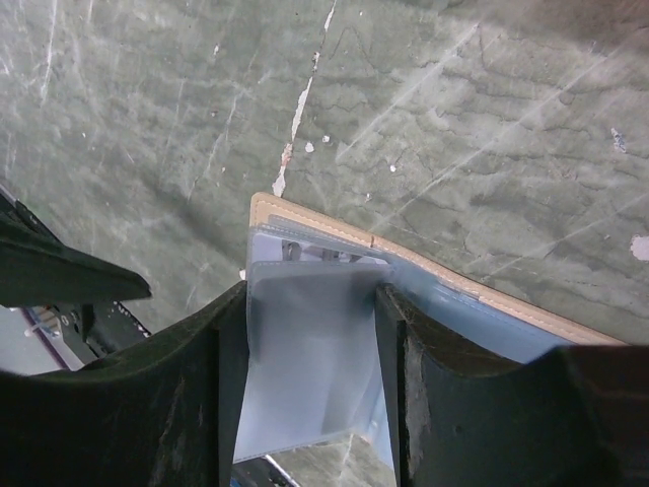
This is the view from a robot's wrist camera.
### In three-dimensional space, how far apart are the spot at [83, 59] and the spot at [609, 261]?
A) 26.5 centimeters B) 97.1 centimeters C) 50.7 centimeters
A)

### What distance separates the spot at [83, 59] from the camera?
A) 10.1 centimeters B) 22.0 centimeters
B)

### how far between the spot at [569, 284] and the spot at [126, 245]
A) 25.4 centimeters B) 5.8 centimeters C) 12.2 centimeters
A)

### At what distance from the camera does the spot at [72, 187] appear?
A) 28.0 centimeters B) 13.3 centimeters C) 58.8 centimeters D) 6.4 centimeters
A)

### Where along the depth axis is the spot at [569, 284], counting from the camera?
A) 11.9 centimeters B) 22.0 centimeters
A)

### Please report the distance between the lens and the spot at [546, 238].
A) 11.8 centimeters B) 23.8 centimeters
A)

